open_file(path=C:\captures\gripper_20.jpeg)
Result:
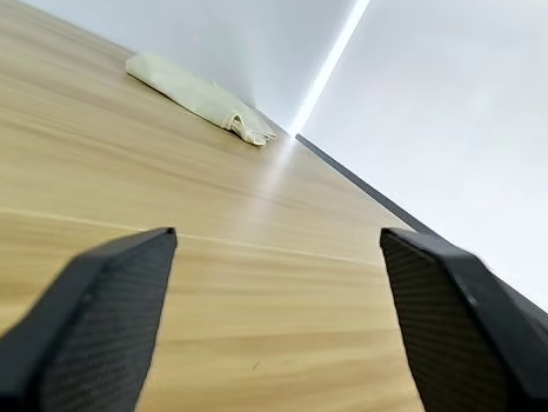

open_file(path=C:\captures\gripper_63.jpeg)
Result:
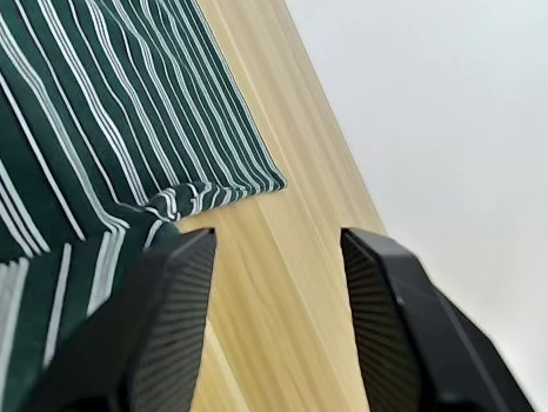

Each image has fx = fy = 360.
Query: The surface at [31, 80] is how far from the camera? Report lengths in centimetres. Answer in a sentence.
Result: That's 16.8 centimeters.
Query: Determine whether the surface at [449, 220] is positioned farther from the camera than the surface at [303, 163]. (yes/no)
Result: Yes
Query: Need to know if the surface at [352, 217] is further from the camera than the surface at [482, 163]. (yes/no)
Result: No
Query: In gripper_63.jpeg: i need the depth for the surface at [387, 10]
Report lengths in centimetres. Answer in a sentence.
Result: The depth is 68.3 centimeters.
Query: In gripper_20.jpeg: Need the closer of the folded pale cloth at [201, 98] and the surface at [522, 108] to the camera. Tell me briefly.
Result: The folded pale cloth at [201, 98], it seems.
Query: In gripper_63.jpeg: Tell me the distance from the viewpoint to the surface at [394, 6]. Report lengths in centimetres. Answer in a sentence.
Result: It's about 67.9 centimeters away.
